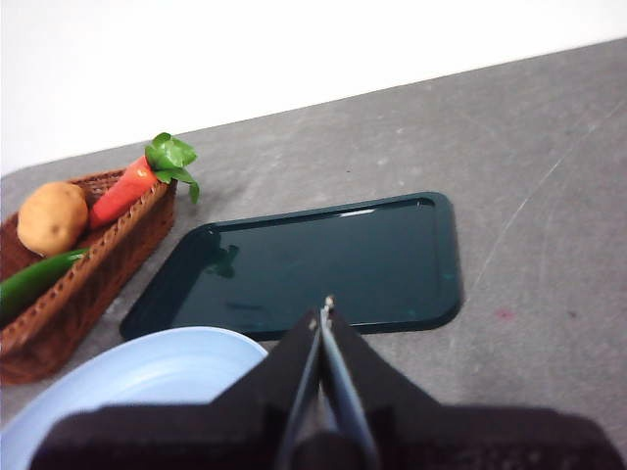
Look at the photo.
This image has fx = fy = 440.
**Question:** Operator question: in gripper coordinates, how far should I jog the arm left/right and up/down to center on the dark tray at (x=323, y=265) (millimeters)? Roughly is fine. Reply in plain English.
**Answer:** The gripper should go 3 mm to the right and 83 mm down.

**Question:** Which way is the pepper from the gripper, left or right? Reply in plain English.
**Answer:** Easy: left.

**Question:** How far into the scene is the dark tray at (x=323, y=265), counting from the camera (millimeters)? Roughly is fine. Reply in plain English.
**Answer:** Looks like 361 mm.

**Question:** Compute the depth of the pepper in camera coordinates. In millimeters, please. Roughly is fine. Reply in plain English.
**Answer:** I'd say 418 mm.

